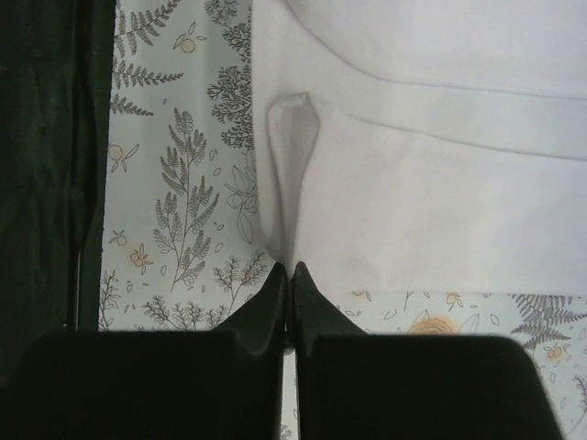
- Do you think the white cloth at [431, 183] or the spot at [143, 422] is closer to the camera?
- The spot at [143, 422].
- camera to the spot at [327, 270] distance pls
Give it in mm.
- About 244 millimetres.
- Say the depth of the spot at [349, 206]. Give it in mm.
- About 235 millimetres.
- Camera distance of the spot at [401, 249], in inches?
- About 10.0 inches.
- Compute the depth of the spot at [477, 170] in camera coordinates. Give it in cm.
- About 25.2 centimetres.
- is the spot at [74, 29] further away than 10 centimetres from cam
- Yes.
